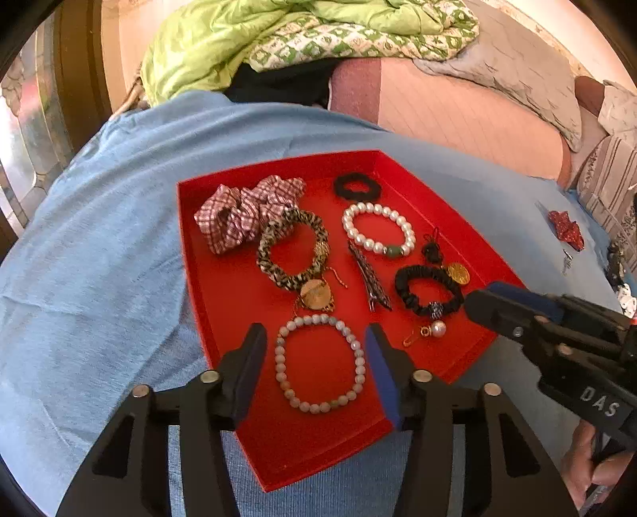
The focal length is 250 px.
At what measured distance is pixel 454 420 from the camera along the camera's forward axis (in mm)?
63

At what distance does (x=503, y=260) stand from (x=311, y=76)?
0.533m

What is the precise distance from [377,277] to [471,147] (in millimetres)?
529

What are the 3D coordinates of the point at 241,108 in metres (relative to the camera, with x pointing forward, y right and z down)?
(0.354, -0.133, -0.279)

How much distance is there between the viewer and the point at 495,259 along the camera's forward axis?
18.2cm

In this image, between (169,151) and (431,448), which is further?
(169,151)

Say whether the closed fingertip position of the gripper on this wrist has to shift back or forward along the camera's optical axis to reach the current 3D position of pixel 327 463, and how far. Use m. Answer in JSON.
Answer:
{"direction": "back", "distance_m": 0.051}

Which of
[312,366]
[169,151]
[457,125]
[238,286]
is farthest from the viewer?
[457,125]

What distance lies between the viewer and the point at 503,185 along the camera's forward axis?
14.27 inches

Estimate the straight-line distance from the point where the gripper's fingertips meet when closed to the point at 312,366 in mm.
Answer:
29

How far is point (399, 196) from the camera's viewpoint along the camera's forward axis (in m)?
0.270

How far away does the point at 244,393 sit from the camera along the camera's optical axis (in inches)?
3.08

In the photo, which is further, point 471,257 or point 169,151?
point 169,151

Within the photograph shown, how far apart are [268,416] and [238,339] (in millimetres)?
52

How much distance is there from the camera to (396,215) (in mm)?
232

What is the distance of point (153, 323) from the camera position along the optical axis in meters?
0.142

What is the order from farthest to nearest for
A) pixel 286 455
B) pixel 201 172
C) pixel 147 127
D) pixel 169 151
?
1. pixel 147 127
2. pixel 169 151
3. pixel 201 172
4. pixel 286 455

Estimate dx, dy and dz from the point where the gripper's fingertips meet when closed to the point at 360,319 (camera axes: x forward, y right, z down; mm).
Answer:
(34, 30, 2)

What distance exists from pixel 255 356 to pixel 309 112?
0.456 metres

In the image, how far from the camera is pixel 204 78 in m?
0.368

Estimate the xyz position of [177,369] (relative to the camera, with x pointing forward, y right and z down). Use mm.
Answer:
(126, -88, 66)

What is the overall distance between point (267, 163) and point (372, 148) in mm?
219

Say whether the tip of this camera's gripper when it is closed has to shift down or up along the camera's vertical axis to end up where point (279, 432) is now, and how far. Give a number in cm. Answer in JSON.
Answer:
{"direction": "down", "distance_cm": 5.8}

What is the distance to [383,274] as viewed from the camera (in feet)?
0.630

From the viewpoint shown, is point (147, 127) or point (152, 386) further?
point (147, 127)

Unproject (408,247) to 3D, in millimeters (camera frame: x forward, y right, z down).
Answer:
(205, 81, -16)

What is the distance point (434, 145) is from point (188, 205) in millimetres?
478
